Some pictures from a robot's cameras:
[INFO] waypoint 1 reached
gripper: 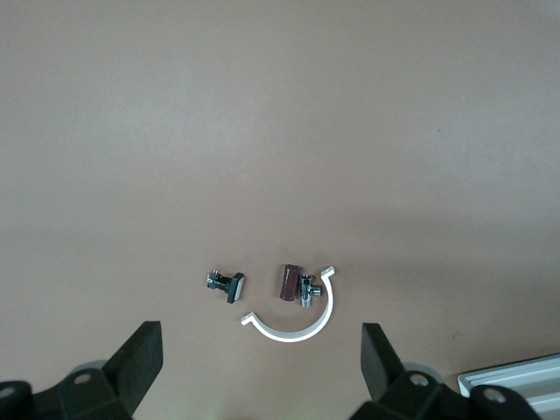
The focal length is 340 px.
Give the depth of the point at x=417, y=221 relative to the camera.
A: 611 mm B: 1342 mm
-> A
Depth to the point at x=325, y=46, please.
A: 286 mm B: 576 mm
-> B
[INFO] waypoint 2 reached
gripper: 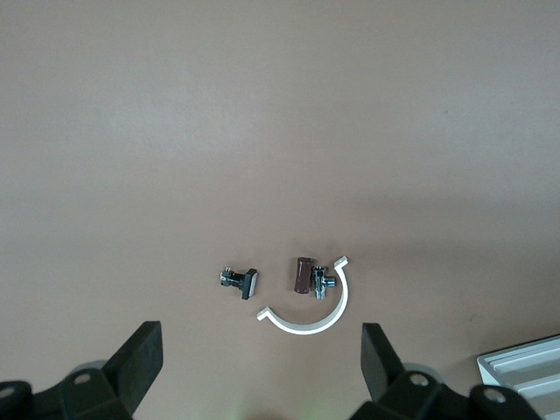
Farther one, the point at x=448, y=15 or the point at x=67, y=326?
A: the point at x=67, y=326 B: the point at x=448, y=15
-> A
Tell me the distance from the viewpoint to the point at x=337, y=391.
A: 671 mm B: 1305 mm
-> A
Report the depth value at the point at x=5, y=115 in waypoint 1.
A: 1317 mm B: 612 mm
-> B
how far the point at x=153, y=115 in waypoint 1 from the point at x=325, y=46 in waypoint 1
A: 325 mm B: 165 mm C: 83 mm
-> A
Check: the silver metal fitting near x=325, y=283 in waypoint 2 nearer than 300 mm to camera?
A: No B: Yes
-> A
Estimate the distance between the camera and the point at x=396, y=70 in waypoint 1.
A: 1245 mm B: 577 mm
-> B
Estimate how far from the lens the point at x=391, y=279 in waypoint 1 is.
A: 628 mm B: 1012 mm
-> A
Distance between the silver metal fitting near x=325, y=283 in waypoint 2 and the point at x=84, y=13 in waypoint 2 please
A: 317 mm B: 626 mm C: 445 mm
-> B
